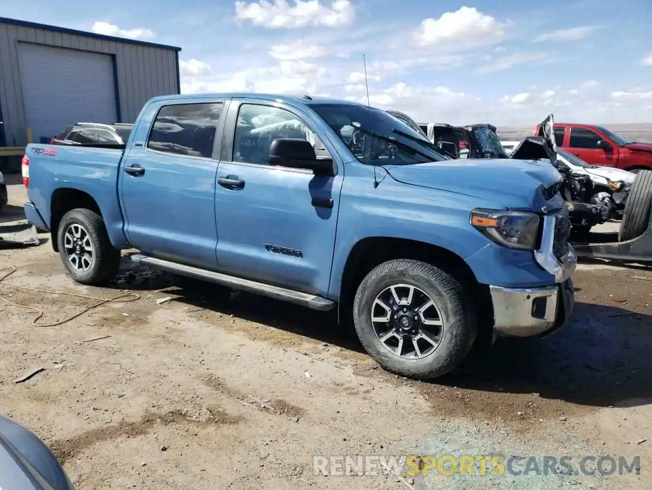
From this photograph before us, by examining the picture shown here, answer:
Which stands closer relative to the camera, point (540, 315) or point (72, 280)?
point (540, 315)

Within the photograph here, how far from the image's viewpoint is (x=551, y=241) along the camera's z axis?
3429 millimetres

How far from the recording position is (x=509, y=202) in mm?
3303

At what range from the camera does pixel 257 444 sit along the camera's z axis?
9.73 feet

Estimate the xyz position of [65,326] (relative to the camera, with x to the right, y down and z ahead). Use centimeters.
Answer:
(-225, 70, 462)

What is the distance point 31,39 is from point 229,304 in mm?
19036

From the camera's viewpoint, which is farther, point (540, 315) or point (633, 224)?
point (633, 224)

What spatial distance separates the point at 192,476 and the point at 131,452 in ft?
1.36

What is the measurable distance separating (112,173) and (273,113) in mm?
1867

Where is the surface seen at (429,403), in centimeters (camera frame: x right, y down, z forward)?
(66, 101, 345)

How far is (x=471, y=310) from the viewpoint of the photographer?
348cm

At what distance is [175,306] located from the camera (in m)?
5.24

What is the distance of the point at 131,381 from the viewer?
3.65 m

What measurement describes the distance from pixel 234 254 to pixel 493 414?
228 cm

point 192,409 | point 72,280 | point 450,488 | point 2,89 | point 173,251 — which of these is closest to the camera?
point 450,488

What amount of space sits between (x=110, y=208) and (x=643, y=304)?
5446mm

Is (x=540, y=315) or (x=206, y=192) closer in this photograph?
(x=540, y=315)

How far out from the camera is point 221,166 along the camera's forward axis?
4414mm

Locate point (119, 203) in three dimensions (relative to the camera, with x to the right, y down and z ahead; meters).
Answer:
(-1.98, -0.40, 5.15)

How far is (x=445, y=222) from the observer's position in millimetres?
3383

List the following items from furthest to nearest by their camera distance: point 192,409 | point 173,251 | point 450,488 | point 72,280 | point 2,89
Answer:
point 2,89, point 72,280, point 173,251, point 192,409, point 450,488

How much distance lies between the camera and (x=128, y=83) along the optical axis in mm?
23106

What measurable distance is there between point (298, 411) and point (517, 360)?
1828 millimetres
